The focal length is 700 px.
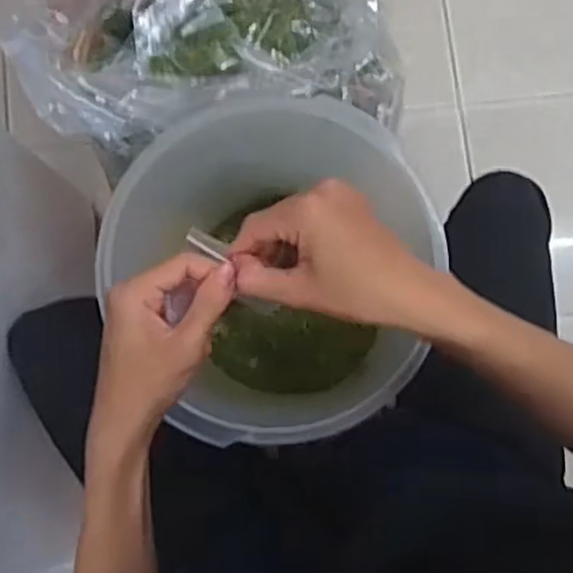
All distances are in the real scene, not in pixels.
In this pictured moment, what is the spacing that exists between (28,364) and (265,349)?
25.9 cm

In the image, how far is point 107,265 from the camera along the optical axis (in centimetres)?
53.3

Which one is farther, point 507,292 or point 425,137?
point 425,137

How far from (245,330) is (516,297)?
287 mm

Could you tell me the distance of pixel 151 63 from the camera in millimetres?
679

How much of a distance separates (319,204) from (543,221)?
483 millimetres

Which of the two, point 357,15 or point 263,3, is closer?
point 357,15

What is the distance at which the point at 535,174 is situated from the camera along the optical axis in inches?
48.90

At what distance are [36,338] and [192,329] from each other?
43.5cm

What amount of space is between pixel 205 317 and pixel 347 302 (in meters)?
0.085

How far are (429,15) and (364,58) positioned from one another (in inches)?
30.51

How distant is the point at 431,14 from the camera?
129.3cm

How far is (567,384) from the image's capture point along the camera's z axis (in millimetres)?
402

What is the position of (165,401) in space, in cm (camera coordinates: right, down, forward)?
(-6.8, 6.5, 40.8)

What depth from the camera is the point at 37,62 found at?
0.546m

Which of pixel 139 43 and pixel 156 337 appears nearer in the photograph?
pixel 156 337

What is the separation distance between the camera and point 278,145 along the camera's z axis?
63.8 centimetres

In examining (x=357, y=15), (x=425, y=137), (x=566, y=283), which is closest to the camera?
(x=357, y=15)

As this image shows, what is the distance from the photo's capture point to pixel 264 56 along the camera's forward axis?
66.8 centimetres

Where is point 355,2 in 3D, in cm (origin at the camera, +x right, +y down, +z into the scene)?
(6.0, -24.5, 59.2)

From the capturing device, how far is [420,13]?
1304mm

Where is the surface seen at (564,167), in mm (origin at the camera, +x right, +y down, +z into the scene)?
(503, -215, 1226)

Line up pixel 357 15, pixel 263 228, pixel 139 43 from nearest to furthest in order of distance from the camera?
pixel 263 228 → pixel 357 15 → pixel 139 43
